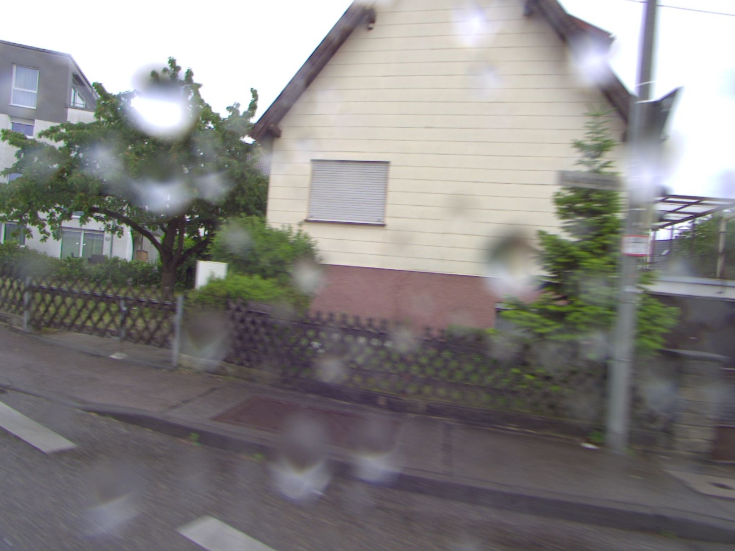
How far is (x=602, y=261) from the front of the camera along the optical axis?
583cm

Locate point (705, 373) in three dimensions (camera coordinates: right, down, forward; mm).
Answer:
(3527, 982, 4848)

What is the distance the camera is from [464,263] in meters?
9.18

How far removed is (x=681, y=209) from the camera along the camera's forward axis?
12526 millimetres

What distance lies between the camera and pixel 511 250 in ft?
29.5

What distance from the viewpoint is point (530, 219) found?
8963 mm

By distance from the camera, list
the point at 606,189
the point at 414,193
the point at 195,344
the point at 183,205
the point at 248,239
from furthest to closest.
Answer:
the point at 183,205 > the point at 414,193 > the point at 248,239 > the point at 195,344 > the point at 606,189

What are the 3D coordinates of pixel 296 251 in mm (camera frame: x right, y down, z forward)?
(-1146, -372, 7274)

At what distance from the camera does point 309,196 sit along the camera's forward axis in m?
9.87

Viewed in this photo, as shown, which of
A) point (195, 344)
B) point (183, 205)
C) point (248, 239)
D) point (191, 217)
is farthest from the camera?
point (191, 217)

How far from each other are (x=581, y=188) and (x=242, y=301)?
4.01m

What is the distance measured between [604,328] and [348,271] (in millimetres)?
5356

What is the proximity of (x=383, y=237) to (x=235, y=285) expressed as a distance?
14.1 feet

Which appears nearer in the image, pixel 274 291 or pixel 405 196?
pixel 274 291

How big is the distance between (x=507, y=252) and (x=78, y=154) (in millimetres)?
10057

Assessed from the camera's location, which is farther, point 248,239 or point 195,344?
point 248,239

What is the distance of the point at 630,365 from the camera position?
4682 millimetres

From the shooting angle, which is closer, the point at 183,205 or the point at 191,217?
the point at 183,205

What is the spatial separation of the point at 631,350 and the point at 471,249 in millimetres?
4704

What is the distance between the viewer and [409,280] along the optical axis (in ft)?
30.7

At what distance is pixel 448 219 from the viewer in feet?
30.3

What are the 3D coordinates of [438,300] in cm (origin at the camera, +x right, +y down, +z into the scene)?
(143, 49, 923)

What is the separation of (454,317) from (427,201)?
2334mm
